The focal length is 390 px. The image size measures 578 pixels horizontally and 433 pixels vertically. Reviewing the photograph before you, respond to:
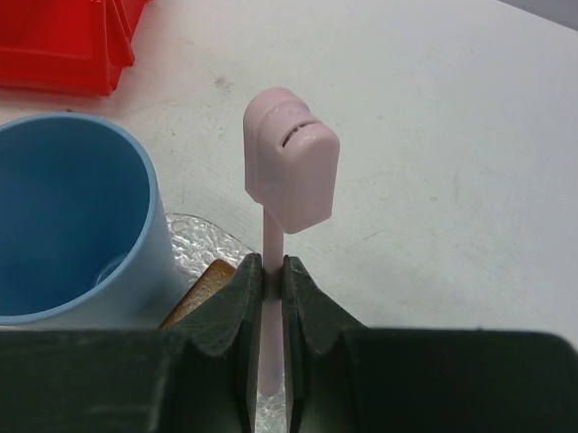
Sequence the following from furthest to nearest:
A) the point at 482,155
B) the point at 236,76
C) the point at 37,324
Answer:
the point at 236,76 > the point at 482,155 > the point at 37,324

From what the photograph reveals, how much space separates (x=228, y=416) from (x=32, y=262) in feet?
0.586

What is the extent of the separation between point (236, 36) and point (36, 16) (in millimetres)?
190

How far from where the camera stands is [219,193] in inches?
11.67

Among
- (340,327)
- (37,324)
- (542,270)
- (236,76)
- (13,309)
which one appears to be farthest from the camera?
(236,76)

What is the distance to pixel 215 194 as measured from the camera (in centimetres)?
29.6

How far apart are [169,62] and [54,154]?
0.691ft

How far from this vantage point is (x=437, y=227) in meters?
0.296

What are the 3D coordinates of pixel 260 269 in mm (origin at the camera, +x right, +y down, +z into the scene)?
(-10, 17, 129)

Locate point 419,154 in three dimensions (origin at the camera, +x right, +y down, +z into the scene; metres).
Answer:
(0.108, -0.052, 0.324)

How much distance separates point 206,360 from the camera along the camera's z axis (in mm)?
43

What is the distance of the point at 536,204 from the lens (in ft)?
1.016

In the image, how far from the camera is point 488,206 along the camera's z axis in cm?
30.6

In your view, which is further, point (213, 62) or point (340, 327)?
point (213, 62)

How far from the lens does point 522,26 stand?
401mm

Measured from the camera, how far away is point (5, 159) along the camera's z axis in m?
0.161

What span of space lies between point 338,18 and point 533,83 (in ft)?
0.641

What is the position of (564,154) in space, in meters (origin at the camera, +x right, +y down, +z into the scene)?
(0.233, -0.053, 0.333)

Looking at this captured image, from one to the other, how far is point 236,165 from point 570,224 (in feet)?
0.863

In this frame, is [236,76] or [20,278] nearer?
[20,278]

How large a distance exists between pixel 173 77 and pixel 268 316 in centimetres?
27.6

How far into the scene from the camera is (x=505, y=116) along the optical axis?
34.7 centimetres

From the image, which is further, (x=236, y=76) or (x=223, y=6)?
(x=223, y=6)
